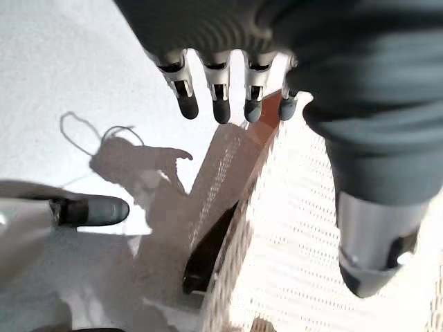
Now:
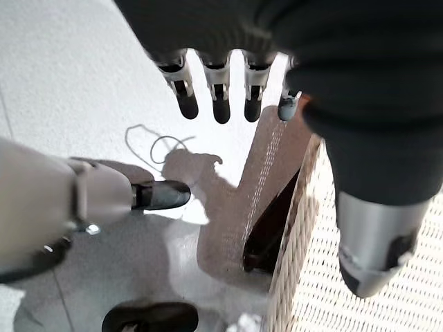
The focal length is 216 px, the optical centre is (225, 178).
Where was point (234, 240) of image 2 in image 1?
[177, 257]
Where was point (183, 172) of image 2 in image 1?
[125, 183]
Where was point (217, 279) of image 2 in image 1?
[152, 301]
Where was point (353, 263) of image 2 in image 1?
on the gripper
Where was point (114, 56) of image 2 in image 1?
[53, 44]
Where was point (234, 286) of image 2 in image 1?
[171, 308]
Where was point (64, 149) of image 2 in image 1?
out of view
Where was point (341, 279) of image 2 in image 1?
[268, 318]
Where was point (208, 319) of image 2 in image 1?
out of view
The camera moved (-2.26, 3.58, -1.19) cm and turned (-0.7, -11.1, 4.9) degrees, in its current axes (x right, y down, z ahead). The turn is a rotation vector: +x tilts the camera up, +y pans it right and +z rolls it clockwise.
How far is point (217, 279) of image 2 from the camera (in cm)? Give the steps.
Match in image 1: (152, 301)
Lens distortion: small
Without the rotation = (152, 301) rotated by (0.7, 11.1, -4.9) degrees = (207, 296)
Shift in y = 296 - 279 = 17 px
Pixels from centre = 296 - 178 = 118 px
Depth = (focal length * move down - pixels from centre * move ahead) / shift = (216 * 3.58 - 118 * (-1.19)) / 17 = (773.28 - (-140.42)) / 17 = 913.7 / 17 = 53.7 cm
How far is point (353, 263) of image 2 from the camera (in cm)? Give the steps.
Match in image 1: it moves with the camera, so can't triangulate
Estimated depth ≈ 8.5 cm
